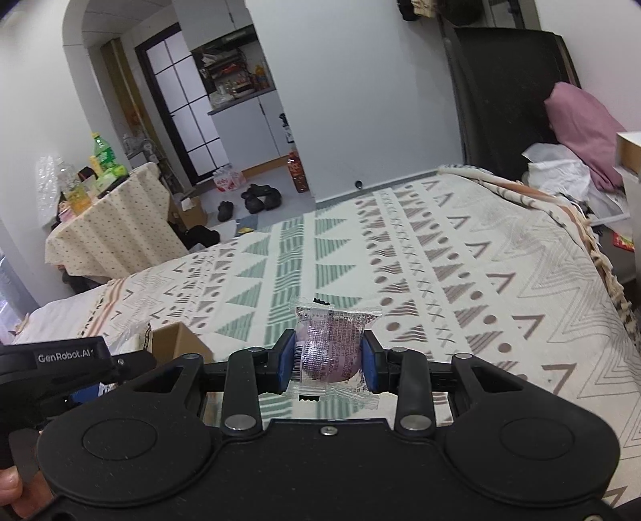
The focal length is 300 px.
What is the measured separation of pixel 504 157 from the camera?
548 mm

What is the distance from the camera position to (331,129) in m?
1.454

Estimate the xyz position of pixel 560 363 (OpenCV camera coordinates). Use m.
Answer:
(0.250, 0.108, 0.236)

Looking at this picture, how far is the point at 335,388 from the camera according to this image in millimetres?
119

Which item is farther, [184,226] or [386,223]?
[184,226]

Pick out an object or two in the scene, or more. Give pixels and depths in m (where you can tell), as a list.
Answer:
- patterned bedspread (461,261): 0.419 m
- small clear-wrapped purple snack (330,344)

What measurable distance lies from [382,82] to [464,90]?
2.978 ft

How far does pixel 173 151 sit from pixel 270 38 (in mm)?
2360

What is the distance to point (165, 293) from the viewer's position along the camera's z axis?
0.649 meters

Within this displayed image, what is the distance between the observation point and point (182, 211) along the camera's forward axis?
2060 millimetres

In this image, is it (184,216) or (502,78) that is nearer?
(502,78)

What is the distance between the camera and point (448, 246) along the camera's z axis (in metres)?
0.453

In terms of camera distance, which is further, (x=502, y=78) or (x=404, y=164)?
(x=404, y=164)

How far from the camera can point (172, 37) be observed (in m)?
2.175

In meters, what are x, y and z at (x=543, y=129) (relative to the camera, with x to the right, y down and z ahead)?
(0.520, -0.324, 0.531)

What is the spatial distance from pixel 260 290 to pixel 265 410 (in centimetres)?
25.1

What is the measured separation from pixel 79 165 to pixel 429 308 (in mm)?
2042

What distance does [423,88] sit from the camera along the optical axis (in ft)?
4.303
